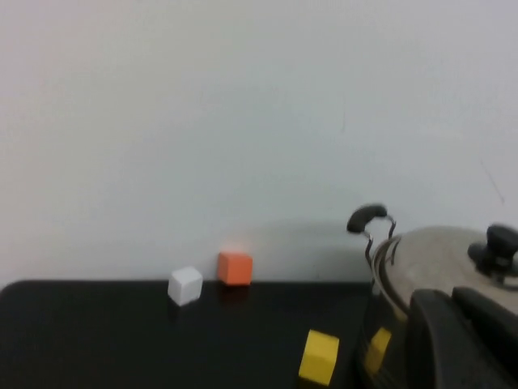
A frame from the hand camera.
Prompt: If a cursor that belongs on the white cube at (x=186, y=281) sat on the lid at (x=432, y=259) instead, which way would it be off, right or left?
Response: right

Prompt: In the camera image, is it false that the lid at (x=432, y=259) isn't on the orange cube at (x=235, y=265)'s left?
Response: no

